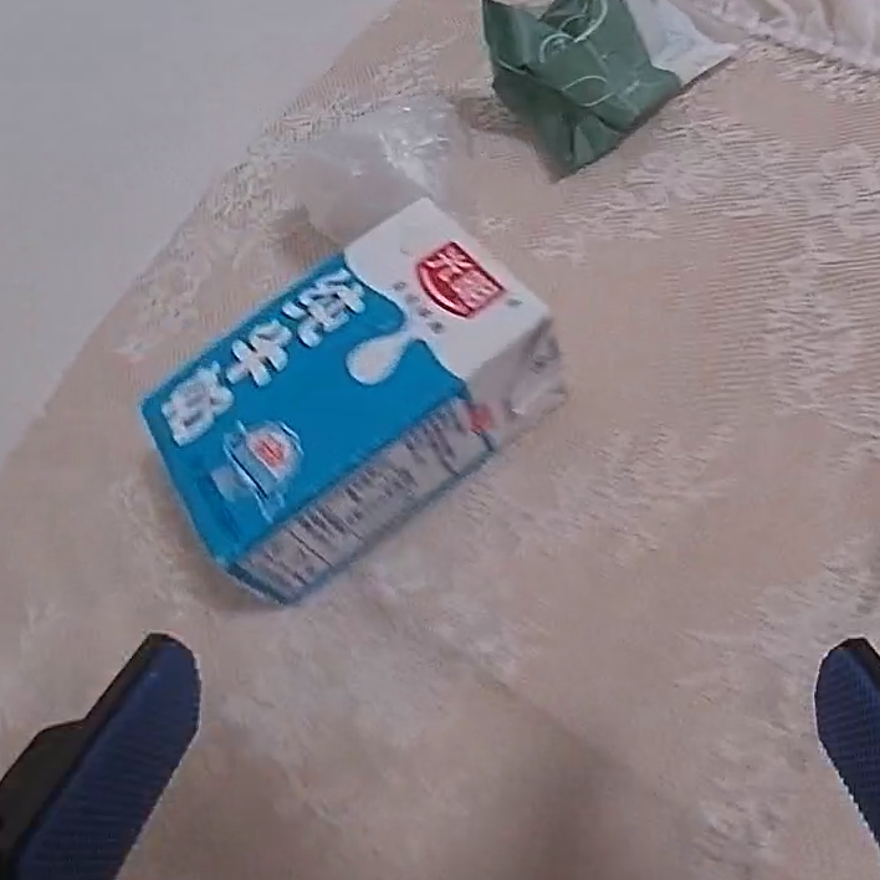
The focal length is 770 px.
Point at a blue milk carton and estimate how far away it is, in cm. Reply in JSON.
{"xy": [353, 402], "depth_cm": 18.5}
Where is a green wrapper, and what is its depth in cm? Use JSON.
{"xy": [583, 68], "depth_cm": 24.8}
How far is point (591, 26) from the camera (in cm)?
24.4
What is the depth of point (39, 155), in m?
0.227
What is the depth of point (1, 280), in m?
0.233
